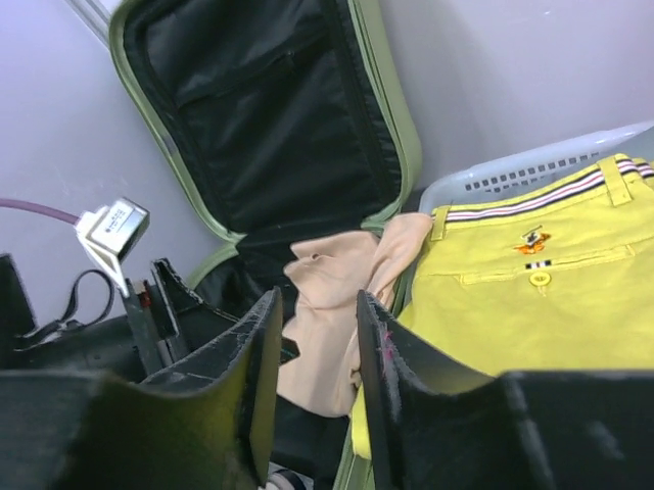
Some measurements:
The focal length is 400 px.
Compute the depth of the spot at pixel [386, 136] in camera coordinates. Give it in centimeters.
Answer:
46.1 cm
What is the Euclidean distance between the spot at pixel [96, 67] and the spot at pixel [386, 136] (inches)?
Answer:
20.2 in
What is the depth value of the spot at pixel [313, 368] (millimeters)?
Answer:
482 mm
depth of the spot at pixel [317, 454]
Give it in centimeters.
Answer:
42.6 cm
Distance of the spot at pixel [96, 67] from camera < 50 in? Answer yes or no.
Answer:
Yes
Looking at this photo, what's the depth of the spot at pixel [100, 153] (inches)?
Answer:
25.3 in
